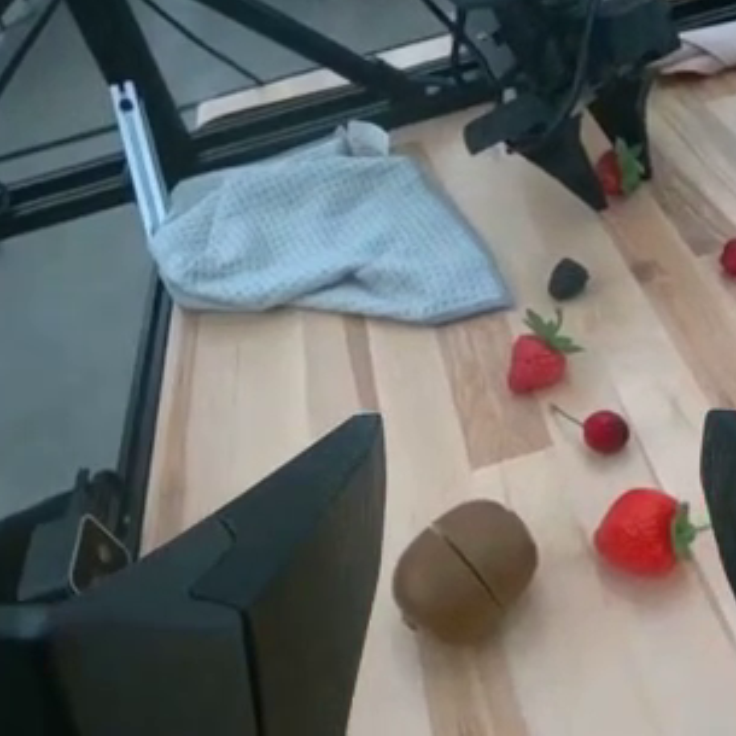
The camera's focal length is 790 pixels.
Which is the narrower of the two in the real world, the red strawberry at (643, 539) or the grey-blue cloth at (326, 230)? the red strawberry
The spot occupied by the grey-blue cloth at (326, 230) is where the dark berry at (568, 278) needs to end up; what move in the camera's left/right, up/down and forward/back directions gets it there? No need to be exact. left 17cm, up 4cm and forward 11cm
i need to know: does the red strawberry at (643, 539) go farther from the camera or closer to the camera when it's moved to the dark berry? farther
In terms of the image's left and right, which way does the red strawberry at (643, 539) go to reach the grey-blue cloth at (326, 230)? left
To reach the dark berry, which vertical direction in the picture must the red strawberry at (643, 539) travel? up
